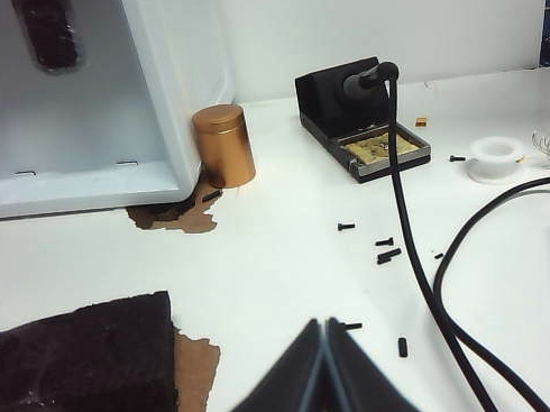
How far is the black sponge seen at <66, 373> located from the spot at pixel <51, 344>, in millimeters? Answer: 27 mm
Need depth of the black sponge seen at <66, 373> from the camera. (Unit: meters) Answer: 0.268 m
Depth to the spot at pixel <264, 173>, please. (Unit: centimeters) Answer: 48.5 cm
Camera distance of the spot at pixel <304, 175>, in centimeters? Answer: 46.7 cm
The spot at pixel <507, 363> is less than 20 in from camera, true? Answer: yes
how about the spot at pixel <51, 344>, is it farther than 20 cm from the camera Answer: yes
